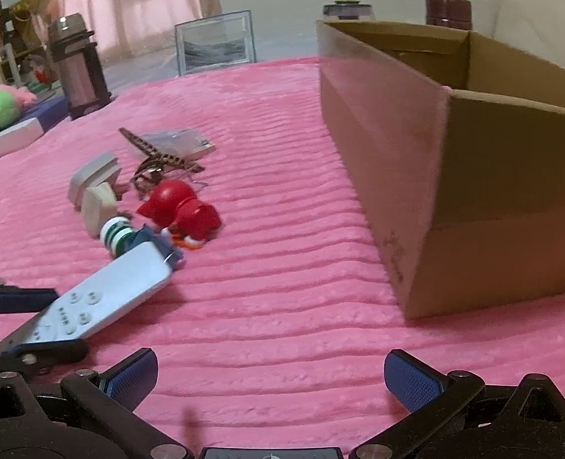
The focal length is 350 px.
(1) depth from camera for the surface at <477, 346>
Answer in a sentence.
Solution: In camera coordinates, the surface at <477, 346> has a depth of 17.4 centimetres.
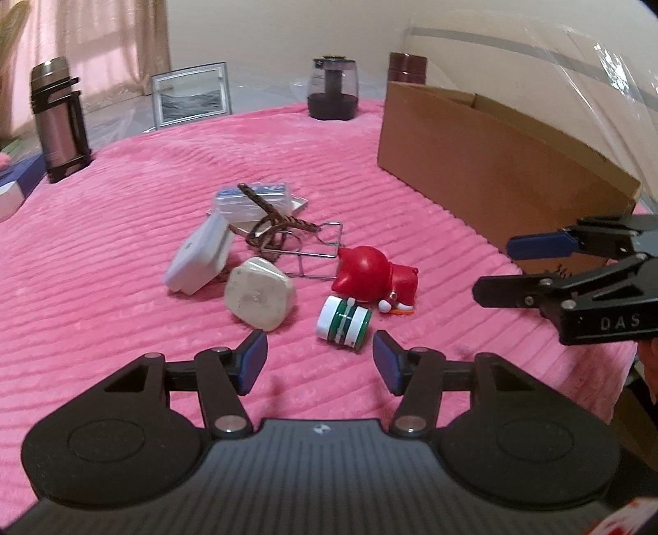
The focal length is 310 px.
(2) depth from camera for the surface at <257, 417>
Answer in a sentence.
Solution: In camera coordinates, the surface at <257, 417> has a depth of 16.8 centimetres.
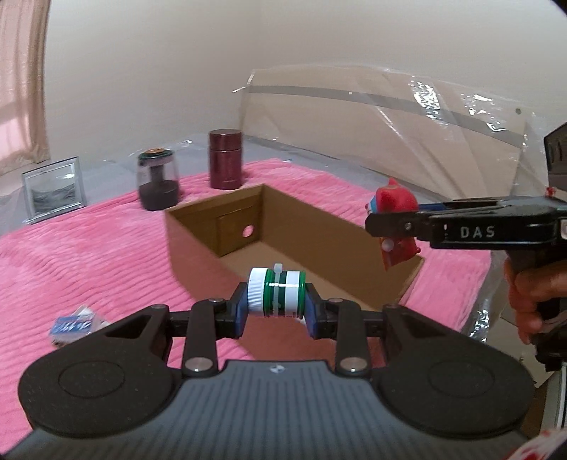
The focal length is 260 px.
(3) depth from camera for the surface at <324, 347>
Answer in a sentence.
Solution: In camera coordinates, the surface at <324, 347> has a depth of 20.4 centimetres.
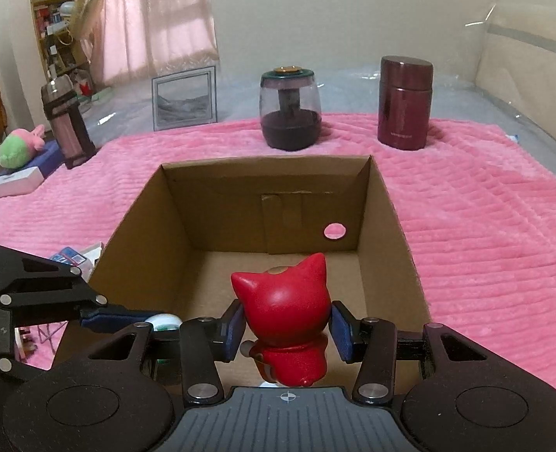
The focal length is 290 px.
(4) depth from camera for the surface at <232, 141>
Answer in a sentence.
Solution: In camera coordinates, the surface at <232, 141> has a depth of 62.2 centimetres.
